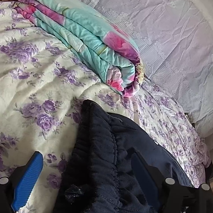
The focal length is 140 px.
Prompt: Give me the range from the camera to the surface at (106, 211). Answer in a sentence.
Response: The estimated depth of the surface at (106, 211) from the camera is 3.8 in.

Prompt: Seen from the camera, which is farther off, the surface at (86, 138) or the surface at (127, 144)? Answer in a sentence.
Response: Depth comparison of the surface at (86, 138) and the surface at (127, 144): the farther is the surface at (127, 144).

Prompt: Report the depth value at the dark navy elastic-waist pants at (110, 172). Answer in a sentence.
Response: The camera sees the dark navy elastic-waist pants at (110, 172) at a depth of 5.4 in.

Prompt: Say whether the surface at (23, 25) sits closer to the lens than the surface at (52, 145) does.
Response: No

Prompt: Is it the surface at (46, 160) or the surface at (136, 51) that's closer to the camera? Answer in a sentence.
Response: Comparing how far the surface at (46, 160) and the surface at (136, 51) are from the camera, the nearer is the surface at (46, 160).

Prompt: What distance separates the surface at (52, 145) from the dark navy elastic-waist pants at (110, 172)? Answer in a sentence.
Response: A string stretched from the surface at (52, 145) to the dark navy elastic-waist pants at (110, 172) would measure 2.7 in.

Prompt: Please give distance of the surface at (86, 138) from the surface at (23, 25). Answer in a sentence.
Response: Taking depth into account, the surface at (86, 138) and the surface at (23, 25) are 10.7 in apart.

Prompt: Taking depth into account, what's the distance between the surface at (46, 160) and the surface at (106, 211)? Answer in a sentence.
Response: distance from the surface at (46, 160) to the surface at (106, 211) is roughly 3.0 in

